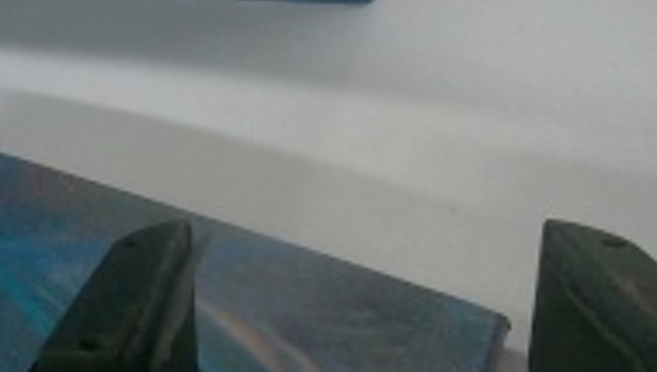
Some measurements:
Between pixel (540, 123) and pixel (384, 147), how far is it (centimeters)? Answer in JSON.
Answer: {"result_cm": 3.1}
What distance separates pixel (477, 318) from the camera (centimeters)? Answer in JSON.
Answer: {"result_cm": 11.1}
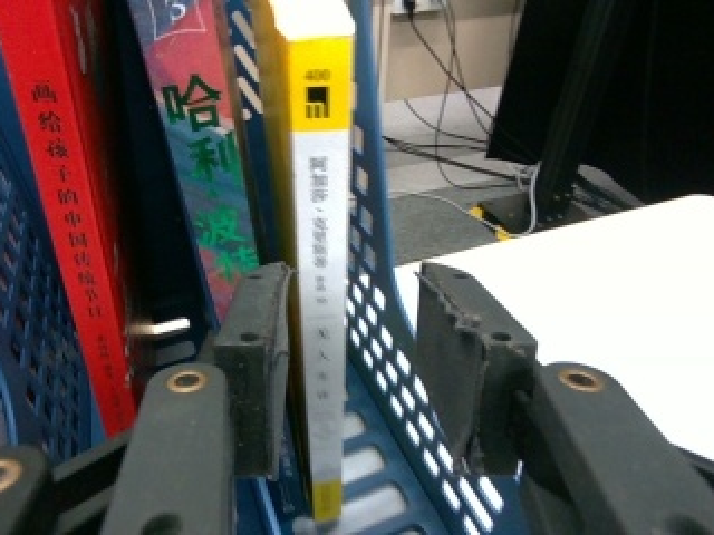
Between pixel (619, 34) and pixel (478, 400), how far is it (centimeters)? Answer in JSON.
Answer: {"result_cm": 145.9}
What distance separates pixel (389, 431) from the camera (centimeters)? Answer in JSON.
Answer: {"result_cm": 27.7}
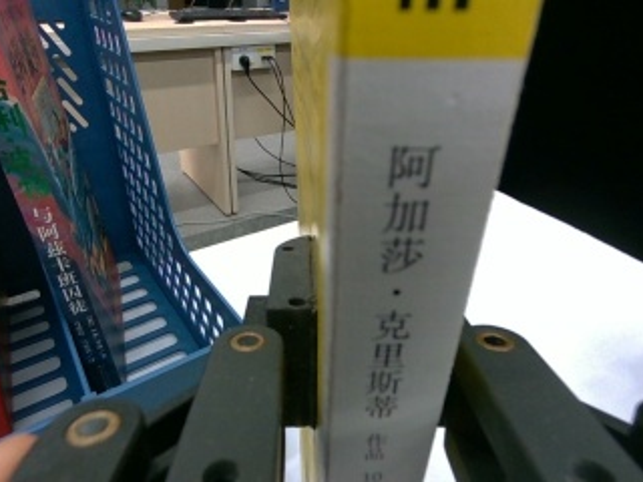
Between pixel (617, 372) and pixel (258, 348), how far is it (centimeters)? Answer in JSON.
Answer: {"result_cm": 38.0}
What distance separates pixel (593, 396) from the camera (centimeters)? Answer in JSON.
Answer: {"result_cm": 32.6}
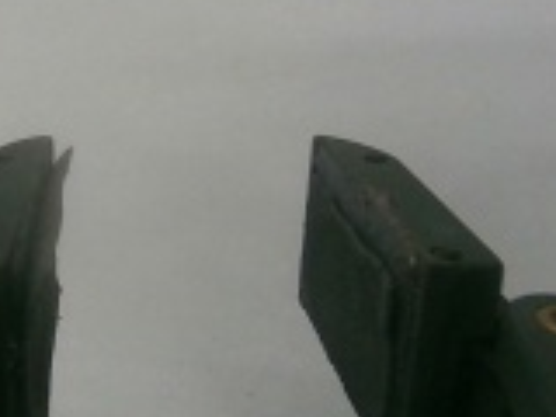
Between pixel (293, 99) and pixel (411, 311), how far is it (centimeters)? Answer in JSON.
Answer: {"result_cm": 11.1}
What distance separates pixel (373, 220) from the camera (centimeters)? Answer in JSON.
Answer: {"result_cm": 8.6}
